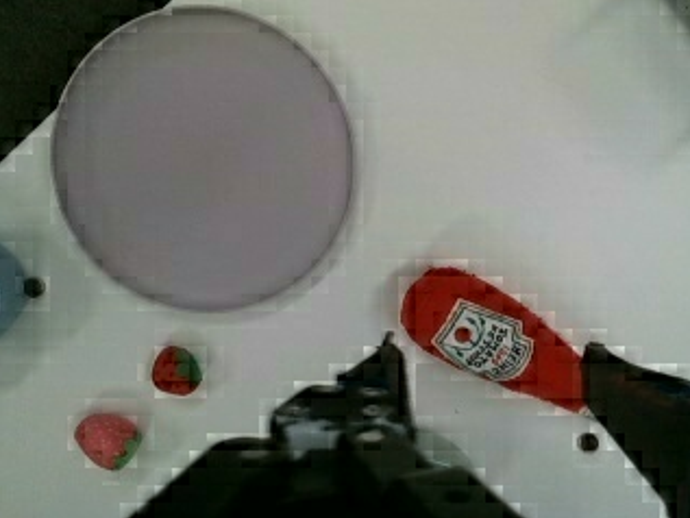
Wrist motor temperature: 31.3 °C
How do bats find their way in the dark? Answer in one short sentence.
Many bats use echolocation, listening for the echoes of their calls.
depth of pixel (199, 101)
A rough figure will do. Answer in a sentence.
It's roughly 555 mm from the lens.
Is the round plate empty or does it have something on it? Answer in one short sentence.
The round plate is empty.
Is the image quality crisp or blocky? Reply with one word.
Blocky
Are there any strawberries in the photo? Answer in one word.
Yes
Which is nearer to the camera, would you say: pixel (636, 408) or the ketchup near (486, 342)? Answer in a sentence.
I'd say pixel (636, 408).
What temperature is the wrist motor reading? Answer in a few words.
31.3 °C
